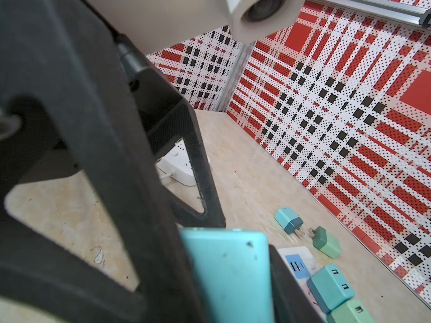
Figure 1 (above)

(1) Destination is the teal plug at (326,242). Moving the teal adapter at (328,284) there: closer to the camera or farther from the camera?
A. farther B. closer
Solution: A. farther
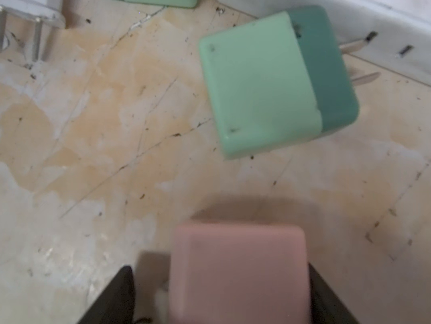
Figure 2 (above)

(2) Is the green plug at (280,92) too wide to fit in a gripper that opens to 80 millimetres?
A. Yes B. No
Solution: B. No
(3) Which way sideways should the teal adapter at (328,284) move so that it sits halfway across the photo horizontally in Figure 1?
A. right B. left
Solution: B. left
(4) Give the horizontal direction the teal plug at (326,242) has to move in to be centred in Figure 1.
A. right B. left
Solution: B. left
